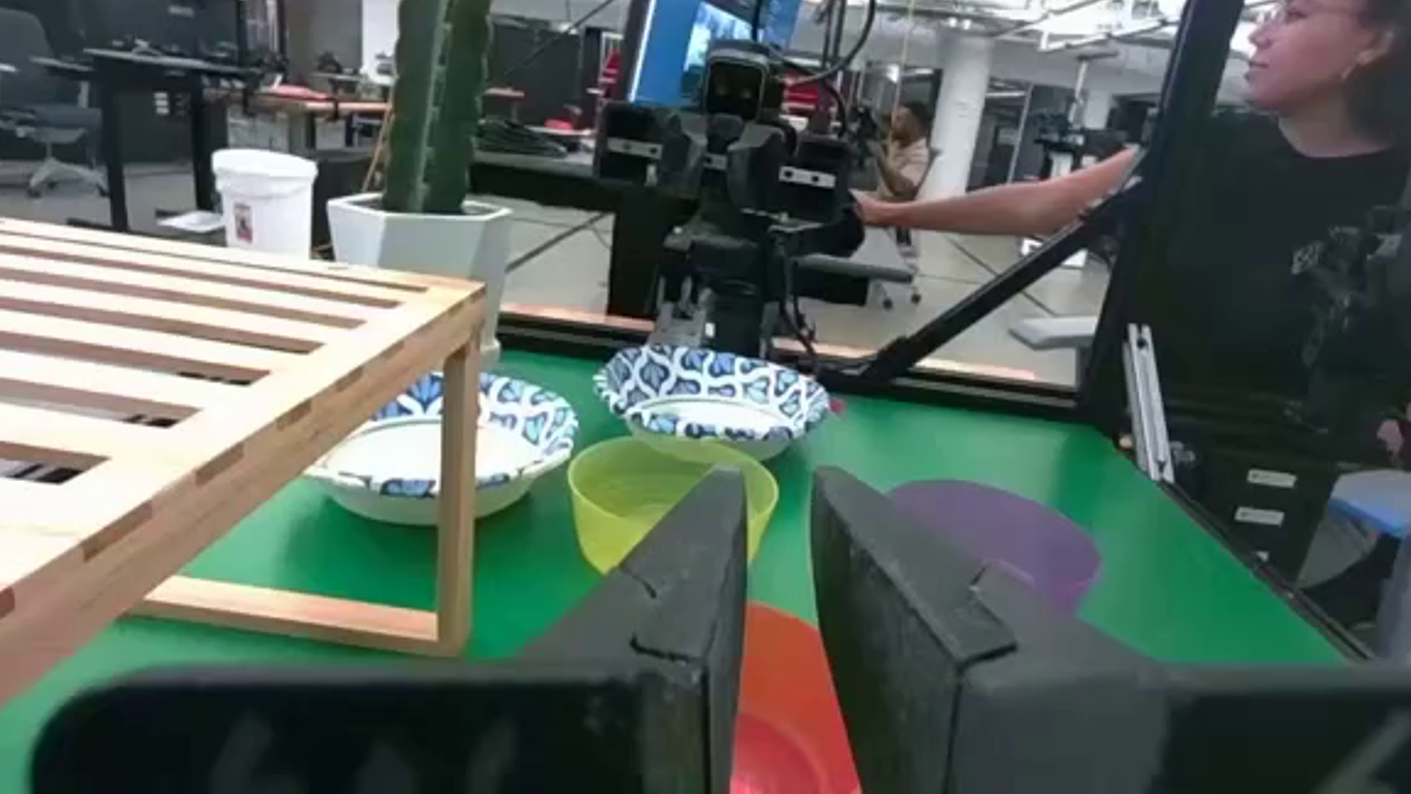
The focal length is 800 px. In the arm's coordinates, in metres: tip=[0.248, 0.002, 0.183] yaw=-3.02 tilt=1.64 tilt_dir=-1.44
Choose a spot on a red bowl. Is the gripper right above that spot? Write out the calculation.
Red bowl: pixel (790, 736)
Where the gripper would land: below the image
Offset right in the image ≈ 0.048 m
Offset up in the image ≈ 0.169 m
Image right, in the arm's axes = (cos(yaw), sin(yaw)) = (cos(-3.02), sin(-3.02)) = (-0.993, -0.121)
Image up, in the arm's axes = (-sin(yaw), cos(yaw)) = (0.121, -0.993)
Move = offset right × image right + offset up × image up = 0.048 × (-0.993, -0.121) + 0.169 × (0.121, -0.993) = (-0.027, -0.174) m
New position = tip + move = (0.248, 0.002) + (-0.027, -0.174) = (0.221, -0.172) m
Length of the move = √((-0.027)² + (-0.174)²) = 0.176 m
Lined up (within 0.02 m)? 0.176 ≥ 0.02, so no
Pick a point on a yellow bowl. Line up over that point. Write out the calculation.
Yellow bowl: pixel (633, 479)
Where the gripper would land: below the image
Offset right in the image ≈ -0.036 m
Offset up in the image ≈ 0.359 m
Image right, in the arm's axes = (cos(yaw), sin(yaw)) = (cos(-3.02), sin(-3.02)) = (-0.993, -0.121)
Image up, in the arm's axes = (-sin(yaw), cos(yaw)) = (0.121, -0.993)
Move = offset right × image right + offset up × image up = -0.036 × (-0.993, -0.121) + 0.359 × (0.121, -0.993) = (0.079, -0.352) m
New position = tip + move = (0.248, 0.002) + (0.079, -0.352) = (0.327, -0.350) m
Length of the move = √(0.079² + (-0.352)²) = 0.361 m
Already lined up (within 0.02 m)? 0.361 ≥ 0.02, so no
